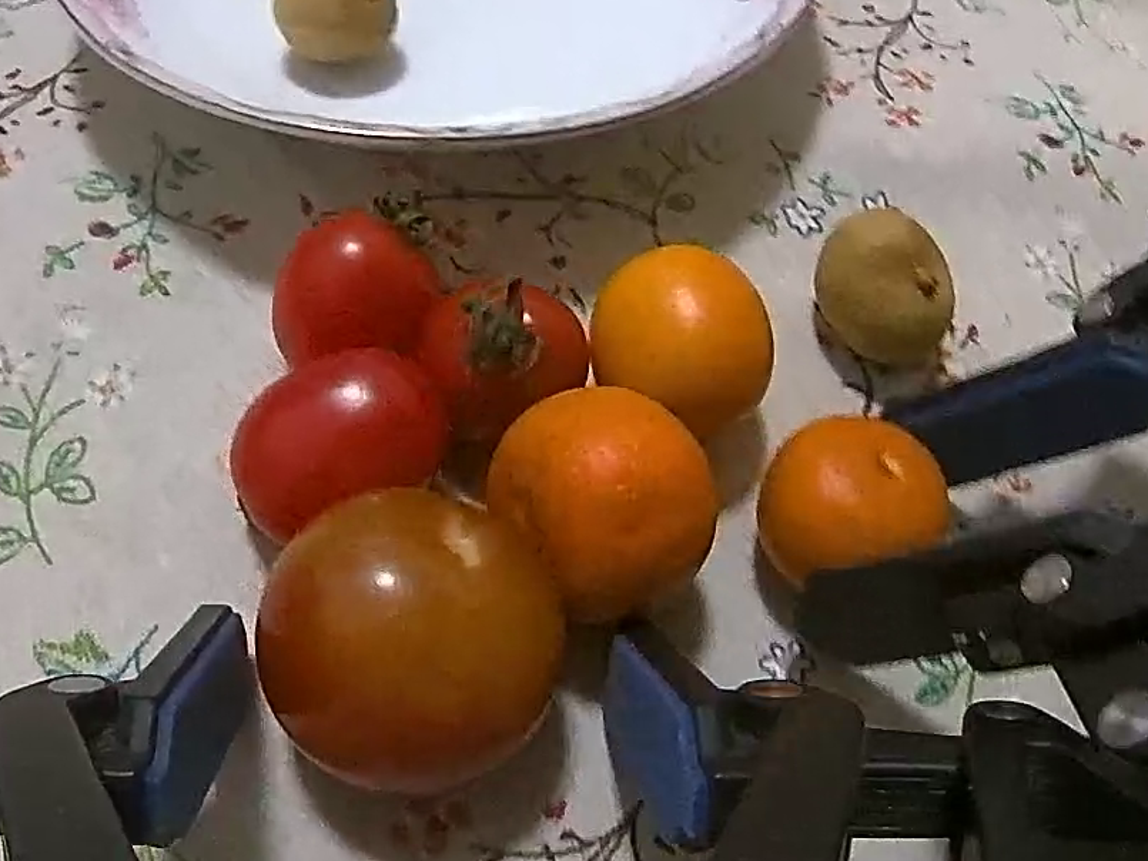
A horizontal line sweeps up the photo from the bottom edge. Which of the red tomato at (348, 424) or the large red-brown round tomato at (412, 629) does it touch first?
the large red-brown round tomato
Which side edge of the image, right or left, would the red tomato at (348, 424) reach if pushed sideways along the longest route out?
right
